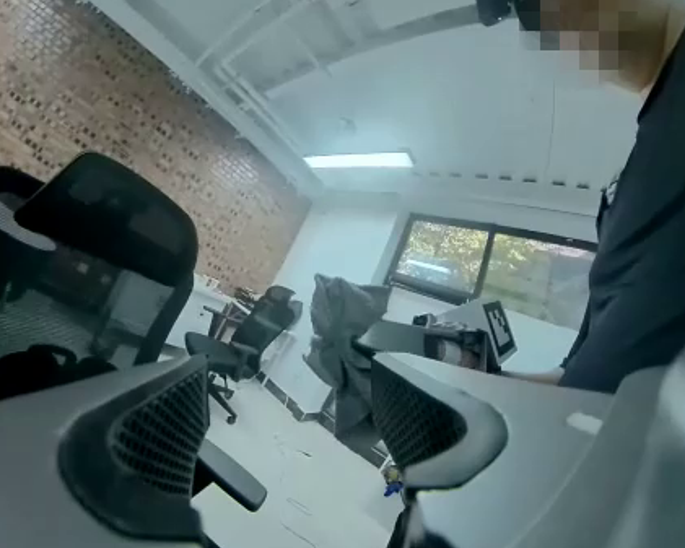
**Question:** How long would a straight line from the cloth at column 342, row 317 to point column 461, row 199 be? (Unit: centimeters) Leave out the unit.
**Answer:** 283.7

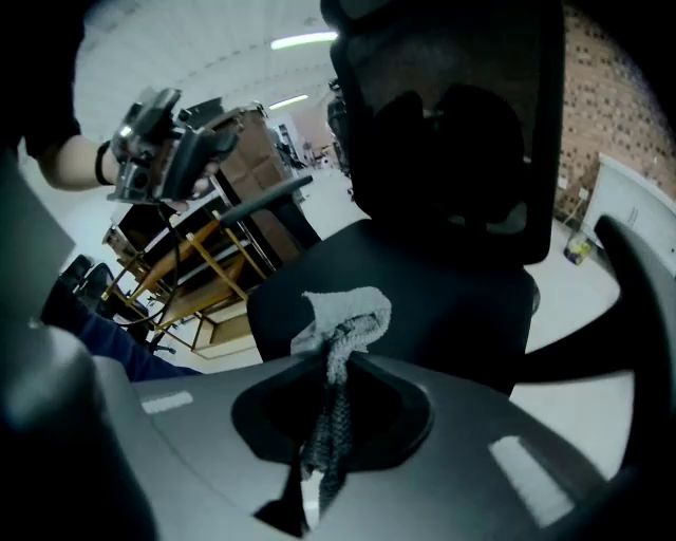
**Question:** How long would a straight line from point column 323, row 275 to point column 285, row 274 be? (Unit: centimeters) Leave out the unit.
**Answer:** 10.9

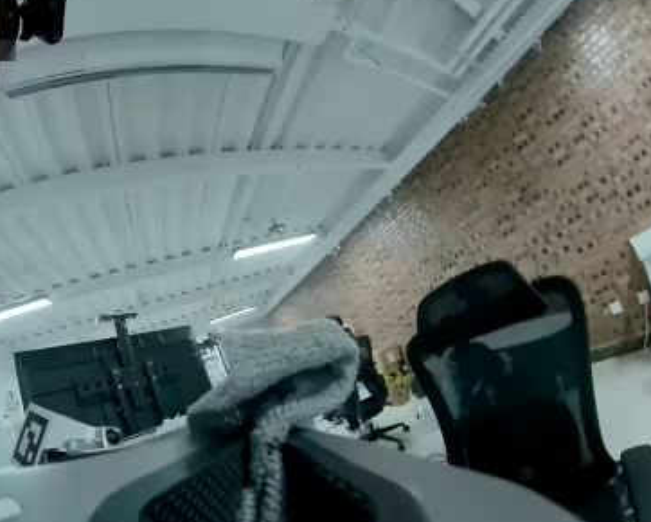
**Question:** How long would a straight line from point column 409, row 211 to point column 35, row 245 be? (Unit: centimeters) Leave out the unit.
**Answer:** 403.5

